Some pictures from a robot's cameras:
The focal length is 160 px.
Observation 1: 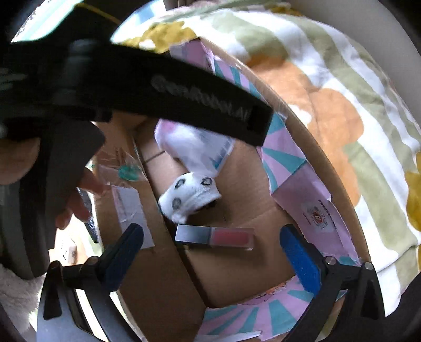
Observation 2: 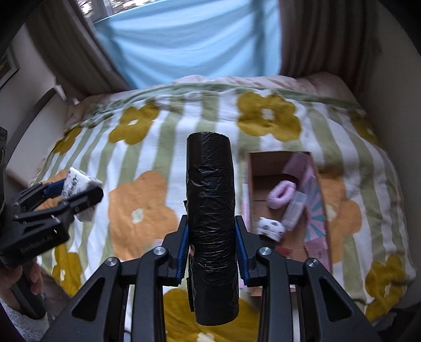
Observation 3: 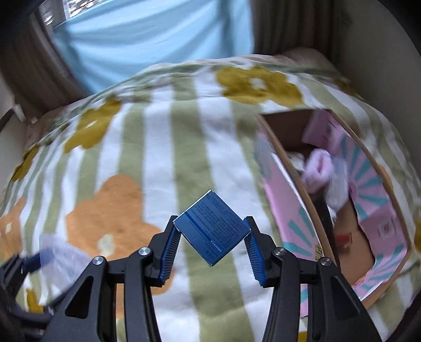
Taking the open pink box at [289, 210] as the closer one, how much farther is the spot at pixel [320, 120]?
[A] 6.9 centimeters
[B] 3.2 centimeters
[A]
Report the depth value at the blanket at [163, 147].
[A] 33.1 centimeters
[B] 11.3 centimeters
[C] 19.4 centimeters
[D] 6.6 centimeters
[A]
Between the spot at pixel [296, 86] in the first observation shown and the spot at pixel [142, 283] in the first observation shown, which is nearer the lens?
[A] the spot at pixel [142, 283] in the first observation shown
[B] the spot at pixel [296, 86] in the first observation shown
[A]
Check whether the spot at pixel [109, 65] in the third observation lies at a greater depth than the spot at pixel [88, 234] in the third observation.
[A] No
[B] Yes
[B]
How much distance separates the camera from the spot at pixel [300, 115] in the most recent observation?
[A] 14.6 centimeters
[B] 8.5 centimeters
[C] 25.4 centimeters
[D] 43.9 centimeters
[C]
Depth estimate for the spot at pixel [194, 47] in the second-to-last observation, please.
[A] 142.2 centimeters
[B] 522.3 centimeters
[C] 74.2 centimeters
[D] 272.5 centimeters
[C]
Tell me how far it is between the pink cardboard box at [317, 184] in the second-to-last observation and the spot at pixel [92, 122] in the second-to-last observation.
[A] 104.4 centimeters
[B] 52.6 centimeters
[A]
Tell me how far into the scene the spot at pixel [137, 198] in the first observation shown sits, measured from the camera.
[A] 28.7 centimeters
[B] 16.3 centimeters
[B]
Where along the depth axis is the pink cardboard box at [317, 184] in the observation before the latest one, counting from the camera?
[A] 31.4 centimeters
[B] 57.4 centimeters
[A]
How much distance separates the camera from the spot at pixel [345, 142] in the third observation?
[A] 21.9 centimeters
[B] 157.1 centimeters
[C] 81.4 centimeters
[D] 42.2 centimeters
[A]
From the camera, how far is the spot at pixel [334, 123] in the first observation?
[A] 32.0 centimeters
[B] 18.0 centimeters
[B]
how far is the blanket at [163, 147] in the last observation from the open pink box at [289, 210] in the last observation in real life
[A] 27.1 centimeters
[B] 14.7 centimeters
[A]
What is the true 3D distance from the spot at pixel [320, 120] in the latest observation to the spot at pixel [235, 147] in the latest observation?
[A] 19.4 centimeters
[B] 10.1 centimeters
[A]
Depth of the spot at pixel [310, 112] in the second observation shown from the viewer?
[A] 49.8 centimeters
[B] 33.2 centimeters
[A]
